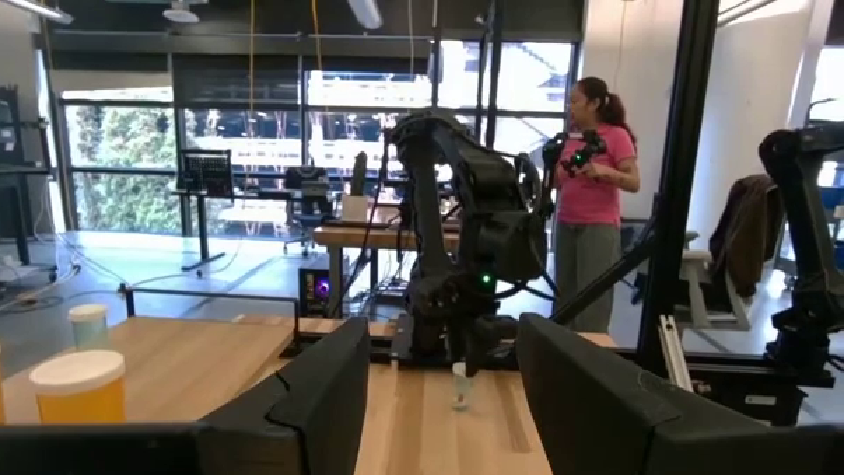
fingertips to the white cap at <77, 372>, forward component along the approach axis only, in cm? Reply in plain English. Looking down the gripper's axis, the fingertips are behind the white cap at <77, 372> by 12.0 centimeters.
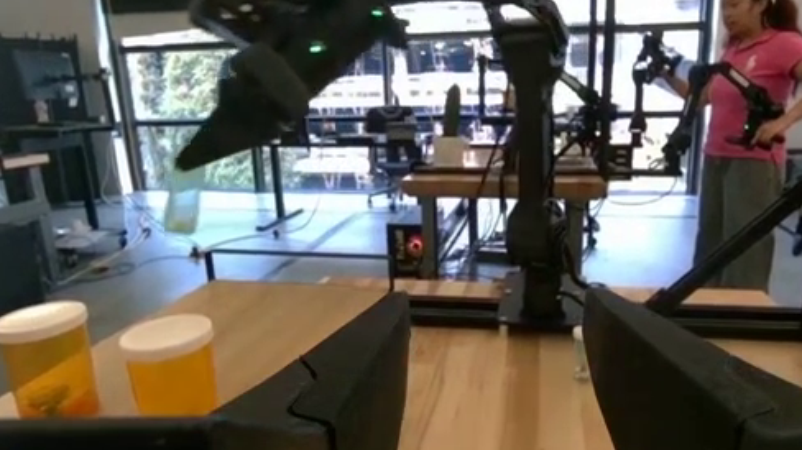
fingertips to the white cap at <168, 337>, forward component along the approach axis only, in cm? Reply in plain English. Looking down the gripper's axis, the fingertips are behind the white cap at <168, 337> by 14.3 centimeters.
